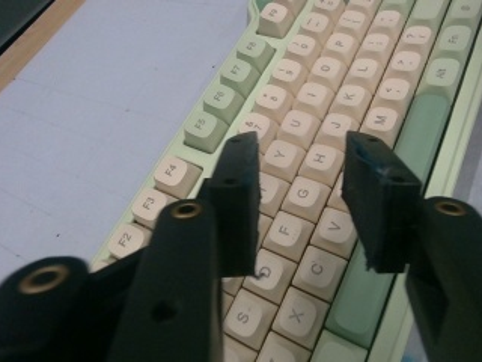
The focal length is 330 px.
What's the distance to the letter key at (302, 187) from the camera position?
A: 5.8 inches
B: 8.5 inches
Answer: A
How much jaw opening does the letter key at (302, 187) require?
Answer: 0.6 inches.
Compute the norm of the vector from the letter key at (302, 187) to the green space bar at (419, 127).
A: 2.4 inches
B: 4.2 inches
Answer: A
